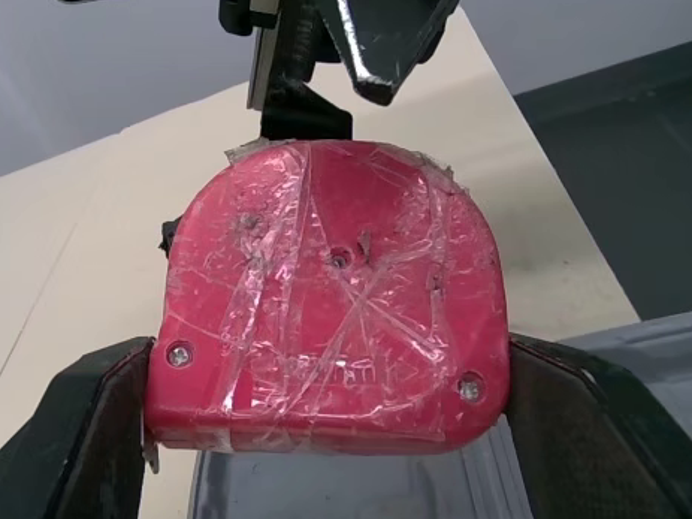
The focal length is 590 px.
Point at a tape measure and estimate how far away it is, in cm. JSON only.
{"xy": [325, 310], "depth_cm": 9.5}
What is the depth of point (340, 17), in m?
0.075
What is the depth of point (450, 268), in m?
0.097
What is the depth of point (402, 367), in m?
0.091
